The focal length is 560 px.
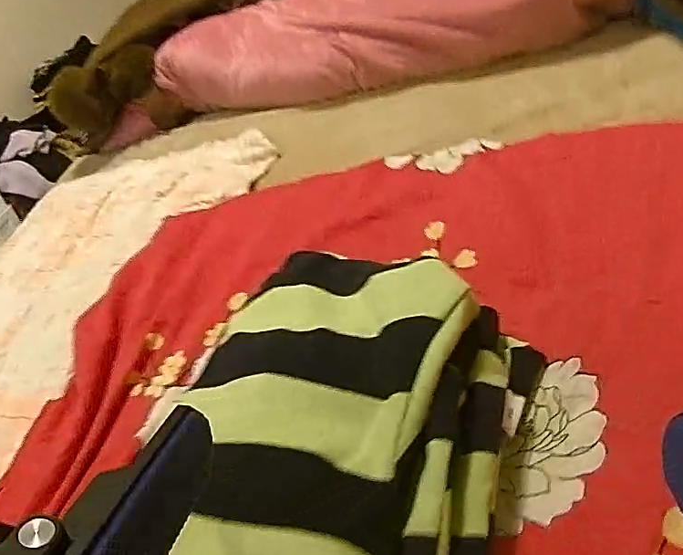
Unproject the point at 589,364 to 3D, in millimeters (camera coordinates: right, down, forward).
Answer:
(138, 50, 289)

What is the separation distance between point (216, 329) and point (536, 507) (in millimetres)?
309

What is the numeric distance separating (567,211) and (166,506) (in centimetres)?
36.6

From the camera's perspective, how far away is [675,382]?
0.253 metres

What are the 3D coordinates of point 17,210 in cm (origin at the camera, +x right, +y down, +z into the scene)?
(-114.4, -21.7, 171.2)

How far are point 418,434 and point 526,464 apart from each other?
69 mm

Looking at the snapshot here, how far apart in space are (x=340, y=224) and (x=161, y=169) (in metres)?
0.509

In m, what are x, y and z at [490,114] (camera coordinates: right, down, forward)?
(0.165, -0.185, 0.598)

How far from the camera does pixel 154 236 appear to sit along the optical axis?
627 millimetres

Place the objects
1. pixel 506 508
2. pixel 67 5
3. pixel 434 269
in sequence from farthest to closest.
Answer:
pixel 67 5, pixel 434 269, pixel 506 508

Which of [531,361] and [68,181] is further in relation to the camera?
[68,181]

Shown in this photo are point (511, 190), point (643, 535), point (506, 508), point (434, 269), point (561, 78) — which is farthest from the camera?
point (561, 78)

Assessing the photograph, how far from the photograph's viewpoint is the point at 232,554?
0.236 m

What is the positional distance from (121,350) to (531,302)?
0.360m

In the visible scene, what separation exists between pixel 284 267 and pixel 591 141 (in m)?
0.282

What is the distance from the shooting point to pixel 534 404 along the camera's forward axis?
287 millimetres

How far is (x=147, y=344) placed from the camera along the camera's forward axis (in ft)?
1.563

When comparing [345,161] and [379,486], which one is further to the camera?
[345,161]

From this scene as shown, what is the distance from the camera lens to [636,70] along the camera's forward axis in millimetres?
559

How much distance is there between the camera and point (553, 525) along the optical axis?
230 millimetres

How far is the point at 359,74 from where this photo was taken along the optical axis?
2.532 feet

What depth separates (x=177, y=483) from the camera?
0.101 meters
